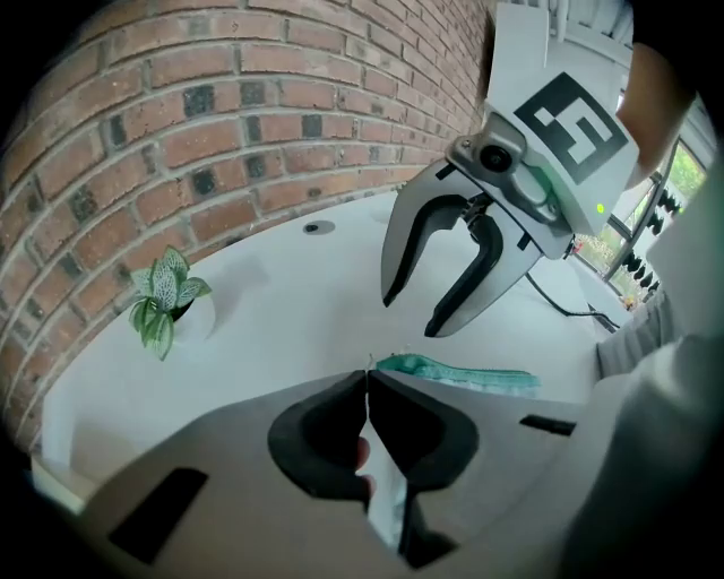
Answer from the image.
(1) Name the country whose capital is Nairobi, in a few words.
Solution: Kenya, in East Africa
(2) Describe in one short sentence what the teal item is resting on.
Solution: The teal item is resting on the white table.
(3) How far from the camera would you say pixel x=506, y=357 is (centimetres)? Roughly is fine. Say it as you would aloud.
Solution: fourteen centimetres
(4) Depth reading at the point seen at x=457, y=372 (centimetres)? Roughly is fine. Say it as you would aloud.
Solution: eleven centimetres
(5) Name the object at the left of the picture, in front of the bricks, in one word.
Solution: Plant
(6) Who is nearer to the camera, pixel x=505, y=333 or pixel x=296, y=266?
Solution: pixel x=505, y=333
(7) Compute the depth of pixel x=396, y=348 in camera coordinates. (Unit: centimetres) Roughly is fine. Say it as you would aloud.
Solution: fifteen centimetres
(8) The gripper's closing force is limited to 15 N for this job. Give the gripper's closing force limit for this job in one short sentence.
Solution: The closing force limit is 15 N.
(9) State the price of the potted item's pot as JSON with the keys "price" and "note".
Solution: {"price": null, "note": "The photo can't show what the pot cost."}
